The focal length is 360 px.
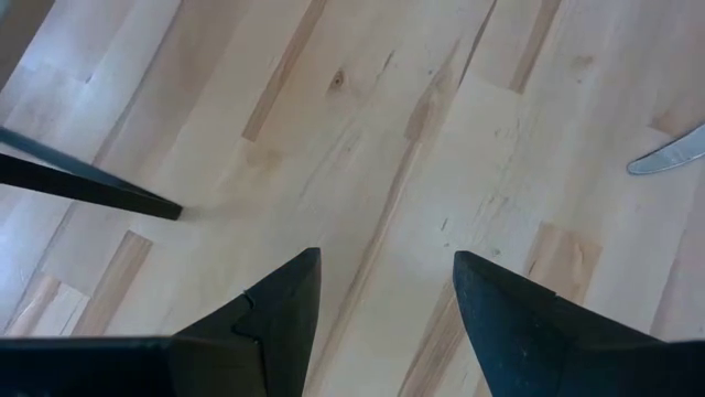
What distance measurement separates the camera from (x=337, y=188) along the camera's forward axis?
25.2 centimetres

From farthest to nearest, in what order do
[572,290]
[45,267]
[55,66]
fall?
[55,66]
[45,267]
[572,290]

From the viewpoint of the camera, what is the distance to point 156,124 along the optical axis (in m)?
0.266

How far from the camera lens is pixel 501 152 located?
0.250 metres

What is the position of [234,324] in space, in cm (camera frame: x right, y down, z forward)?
(-2.1, 2.2, 6.2)

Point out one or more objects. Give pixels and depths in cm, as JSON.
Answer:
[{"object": "knife blade", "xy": [666, 156], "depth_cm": 24.2}]

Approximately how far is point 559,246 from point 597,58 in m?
0.141

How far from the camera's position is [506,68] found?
0.259m

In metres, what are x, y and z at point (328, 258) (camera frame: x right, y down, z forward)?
(-0.018, 0.039, 0.244)

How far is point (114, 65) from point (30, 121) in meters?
0.076

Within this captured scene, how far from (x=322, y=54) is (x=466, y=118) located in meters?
0.117

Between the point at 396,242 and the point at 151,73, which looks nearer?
the point at 396,242

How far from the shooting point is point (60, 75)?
276 mm

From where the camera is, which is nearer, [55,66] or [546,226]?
[546,226]

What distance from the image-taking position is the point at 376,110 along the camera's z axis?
25.9cm

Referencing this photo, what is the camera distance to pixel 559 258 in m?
0.237

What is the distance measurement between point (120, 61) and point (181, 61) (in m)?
0.049

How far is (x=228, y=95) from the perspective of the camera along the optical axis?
26.6cm
